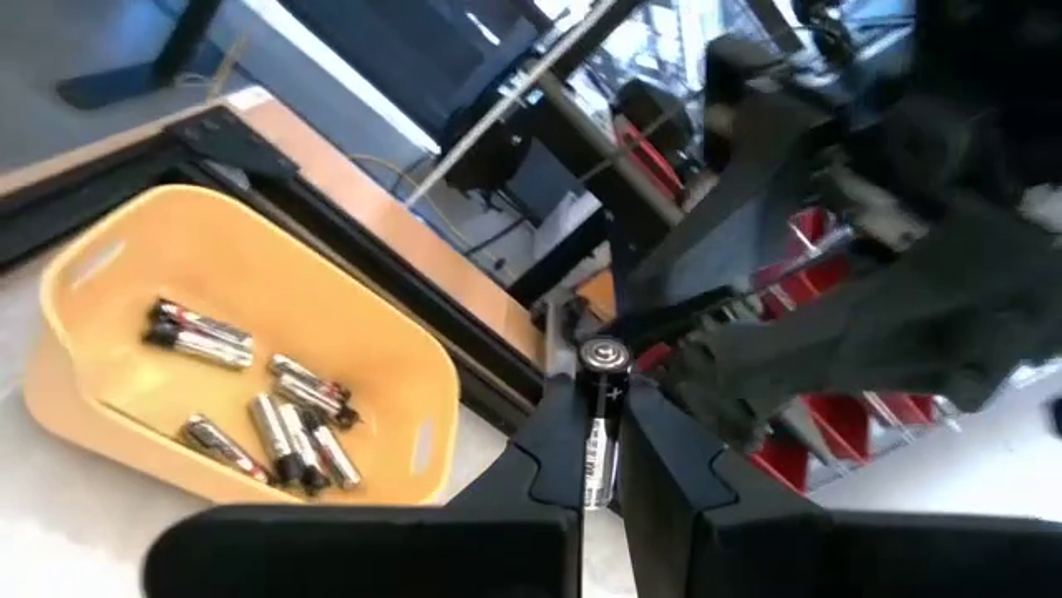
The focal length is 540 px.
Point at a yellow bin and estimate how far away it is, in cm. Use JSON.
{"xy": [186, 248], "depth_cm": 24.8}
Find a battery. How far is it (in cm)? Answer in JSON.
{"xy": [263, 409], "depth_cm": 25.1}
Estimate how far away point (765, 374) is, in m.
0.15
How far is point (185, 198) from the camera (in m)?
0.23
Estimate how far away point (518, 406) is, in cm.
39.4
